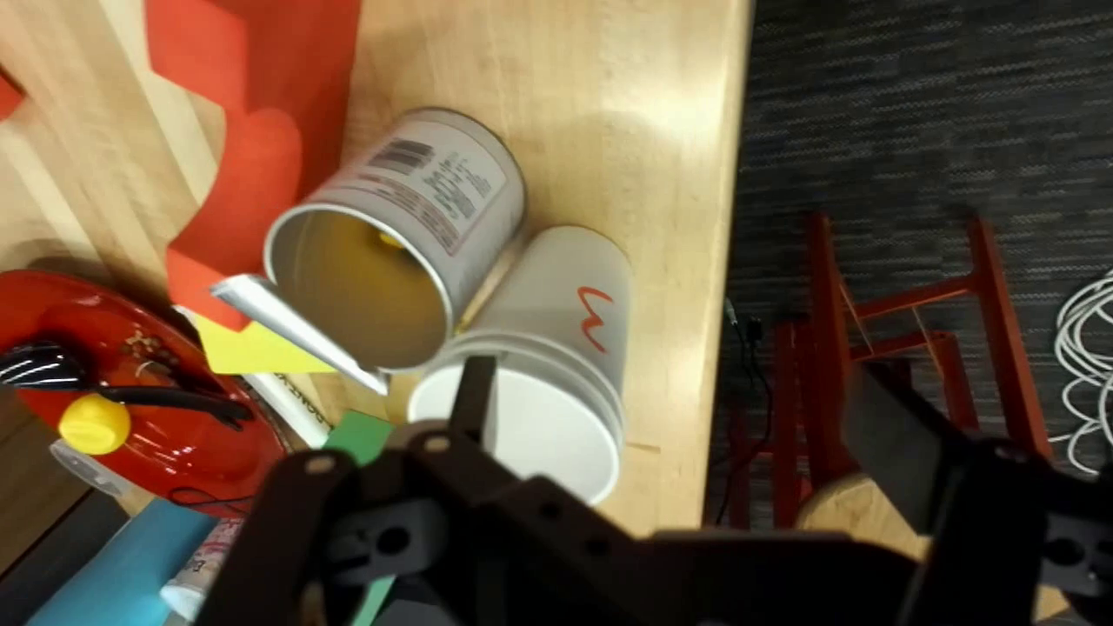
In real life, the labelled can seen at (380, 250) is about 10.9 centimeters long.
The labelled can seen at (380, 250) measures 6.6 centimeters across.
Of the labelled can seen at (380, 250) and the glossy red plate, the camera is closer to the labelled can.
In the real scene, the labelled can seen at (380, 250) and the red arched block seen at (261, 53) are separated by 10.0 centimeters, point to point.
